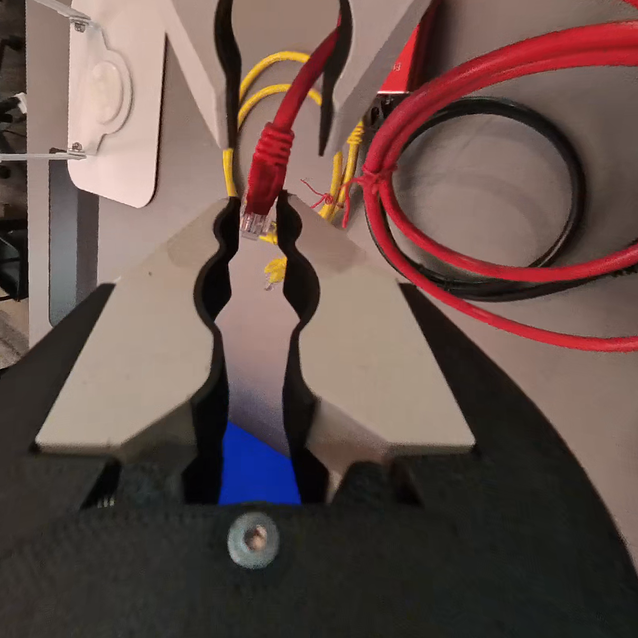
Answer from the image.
Guess how far the spot at pixel (564, 621) is from the lens.
54 millimetres.
Compute the depth of the spot at pixel (455, 174) in camera coordinates.
266 millimetres.
Who's closer to the camera, the spot at pixel (118, 637) or the spot at pixel (82, 114)?
The spot at pixel (118, 637).
Determine whether the spot at pixel (306, 174) is positioned at a distance of less than 550 millimetres from the camera. (Y/N)
Y.
Which lies at a shorter distance from the camera: the spot at pixel (154, 456) or the spot at pixel (520, 217)?
The spot at pixel (154, 456).
For the log: distance between the spot at pixel (118, 637) and the spot at pixel (82, 114)?
523 millimetres.
How far apart are the spot at pixel (154, 456) and the spot at pixel (455, 174) in real space, point to point?
252 millimetres.
